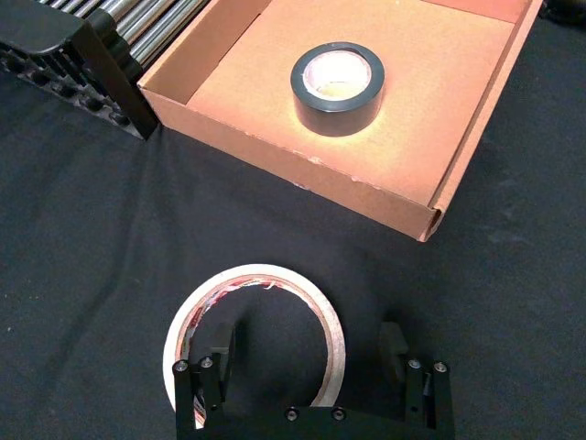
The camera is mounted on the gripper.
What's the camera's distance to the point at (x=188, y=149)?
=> 9.9 inches.
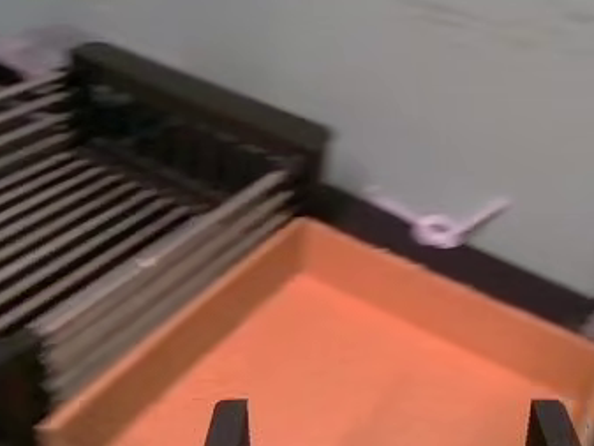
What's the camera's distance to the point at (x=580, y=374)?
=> 14.3 inches.
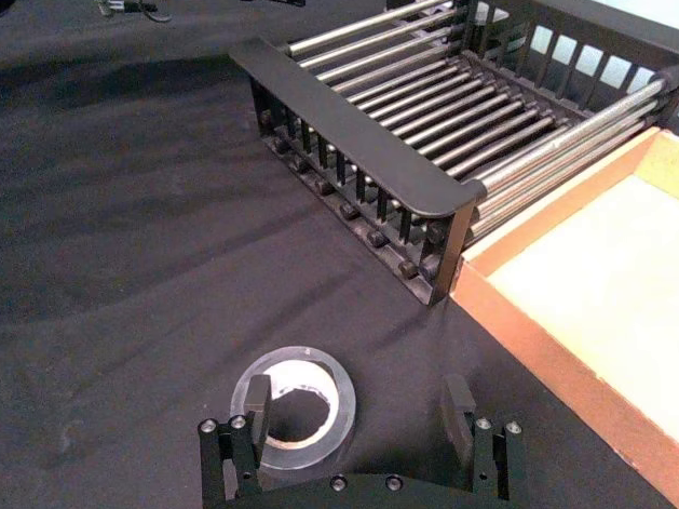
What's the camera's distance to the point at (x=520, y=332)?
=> 8.8 inches.
